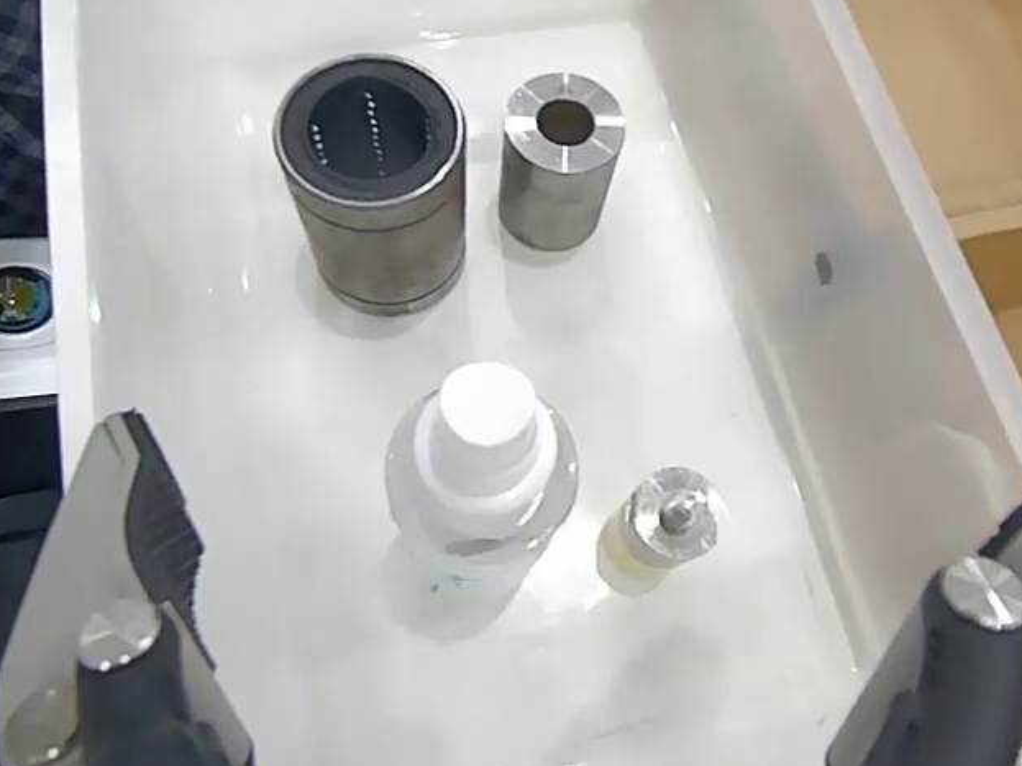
Moving the bearing horizontally to reach the bushing: right or left? right
Is the bushing wider than what fits between fingers that open to 3.3 in? (Y/N) N
